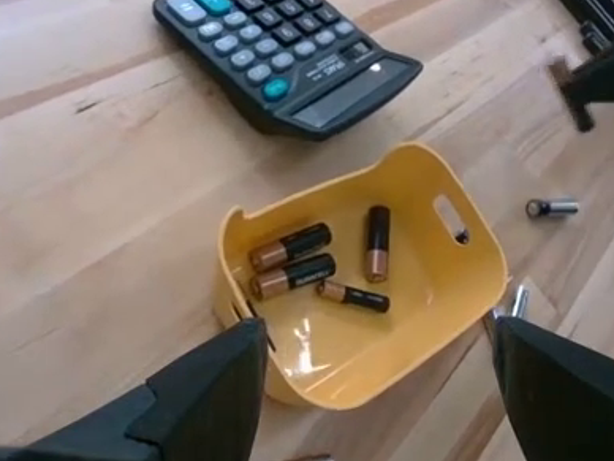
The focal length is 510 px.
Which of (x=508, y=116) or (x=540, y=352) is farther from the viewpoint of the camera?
(x=508, y=116)

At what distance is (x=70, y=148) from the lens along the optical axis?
0.281m

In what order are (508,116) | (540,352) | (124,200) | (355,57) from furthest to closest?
(508,116) → (355,57) → (124,200) → (540,352)

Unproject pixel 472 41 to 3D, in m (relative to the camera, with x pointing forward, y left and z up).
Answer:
(0.473, -0.154, 0.175)

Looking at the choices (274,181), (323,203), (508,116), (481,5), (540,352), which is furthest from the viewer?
(481,5)

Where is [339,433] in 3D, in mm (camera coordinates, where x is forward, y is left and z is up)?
(271, -18, -109)

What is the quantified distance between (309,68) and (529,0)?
35.6 cm

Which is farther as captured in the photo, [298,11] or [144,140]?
[298,11]

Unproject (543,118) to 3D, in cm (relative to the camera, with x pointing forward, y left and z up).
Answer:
(47.0, -22.2, 10.5)

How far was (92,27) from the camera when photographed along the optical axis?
317 millimetres

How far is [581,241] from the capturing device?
16.50 inches

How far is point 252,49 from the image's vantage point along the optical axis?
328 millimetres

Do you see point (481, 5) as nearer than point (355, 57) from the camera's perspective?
No

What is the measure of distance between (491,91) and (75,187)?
353 mm

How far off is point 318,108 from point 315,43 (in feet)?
0.205

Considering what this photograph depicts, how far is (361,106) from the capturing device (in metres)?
0.306

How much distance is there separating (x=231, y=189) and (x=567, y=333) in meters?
0.267

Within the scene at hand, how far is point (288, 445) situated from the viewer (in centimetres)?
25.8

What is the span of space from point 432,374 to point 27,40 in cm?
30.3

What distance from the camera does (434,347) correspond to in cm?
24.8

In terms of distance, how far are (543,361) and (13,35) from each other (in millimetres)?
319

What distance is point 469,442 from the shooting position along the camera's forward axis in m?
0.298

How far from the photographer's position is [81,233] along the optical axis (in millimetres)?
264
